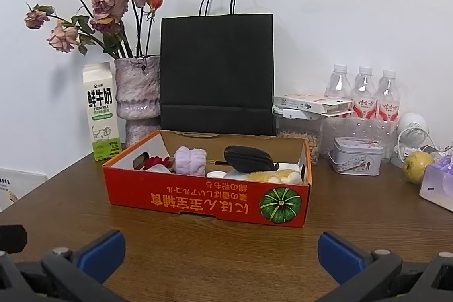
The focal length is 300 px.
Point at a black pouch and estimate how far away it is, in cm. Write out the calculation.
Position in the image: (245, 158)
Endpoints: (224, 157), (273, 162)
Span in pixels = sqrt((273 - 224)^2 + (162 - 157)^2) = 49 px
True span: about 7.4 cm
Depth = focal length * true span / span in pixels = 300 * 7.4 / 49 = 45.3 cm
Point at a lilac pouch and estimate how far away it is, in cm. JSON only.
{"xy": [448, 186], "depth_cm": 43.1}
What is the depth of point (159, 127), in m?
0.719
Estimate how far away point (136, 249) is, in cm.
37.6
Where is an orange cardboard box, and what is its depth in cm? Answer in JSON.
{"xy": [231, 200], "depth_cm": 42.6}
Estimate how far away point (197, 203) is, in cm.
44.1
